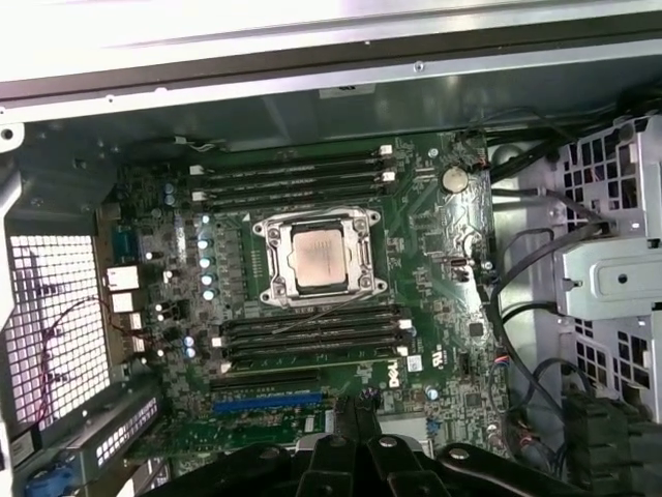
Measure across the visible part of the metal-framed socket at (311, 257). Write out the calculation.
Real size ≈ 8.3 cm
Endpoints: (268, 262), (371, 251)
Apparent size = √((371 - 268)² + (262 - 251)²) = 104 px
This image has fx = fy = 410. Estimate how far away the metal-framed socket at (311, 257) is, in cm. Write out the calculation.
Distance = focal length · real size / apparent size = 410 · 8.3 / 104 = 32.7 cm
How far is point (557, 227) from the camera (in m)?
0.34
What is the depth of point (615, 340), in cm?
29.1
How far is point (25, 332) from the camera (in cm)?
21.4
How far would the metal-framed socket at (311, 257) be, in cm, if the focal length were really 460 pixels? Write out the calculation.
Distance = focal length · real size / apparent size = 460 · 8.3 / 104 = 36.7 cm
